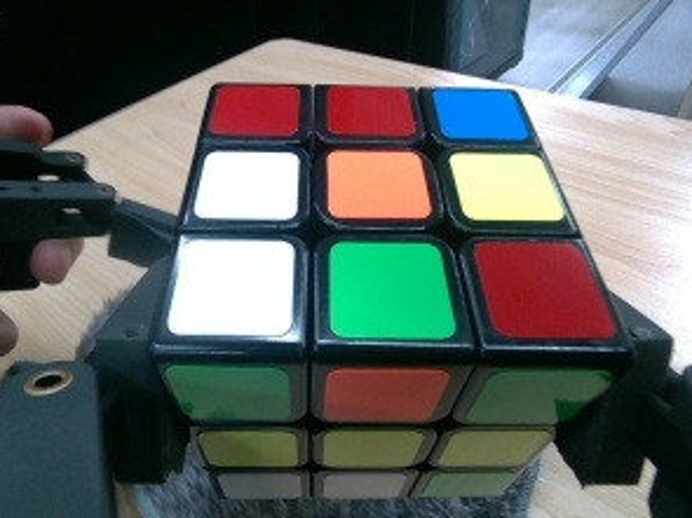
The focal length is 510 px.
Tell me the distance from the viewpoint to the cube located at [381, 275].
It's 74mm away.
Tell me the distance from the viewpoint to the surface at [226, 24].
It's 1295mm away.
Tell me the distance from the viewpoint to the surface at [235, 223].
It's 78mm away.
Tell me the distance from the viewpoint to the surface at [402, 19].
It's 1338mm away.
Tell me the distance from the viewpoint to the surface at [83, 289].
It's 319mm away.
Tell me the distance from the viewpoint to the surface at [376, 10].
It's 1345mm away.
